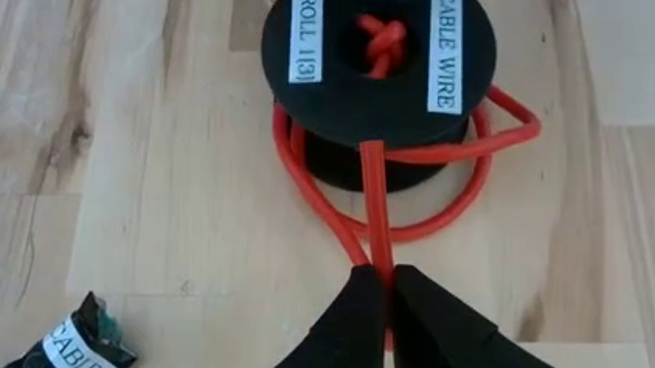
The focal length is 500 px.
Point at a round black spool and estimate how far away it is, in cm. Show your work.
Pixel: (353, 109)
Edge pixels: (282, 105), (481, 7)
Size in pixels = √((481 − 282)² + (105 − 7)²) = 222 px
Physical size ≈ 6.6 cm
Depth = focal length × physical size ÷ size in pixels = 500 × 6.6 ÷ 222 = 14.9 cm
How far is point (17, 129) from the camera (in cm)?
17.3
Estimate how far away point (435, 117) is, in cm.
13.5
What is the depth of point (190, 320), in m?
0.150
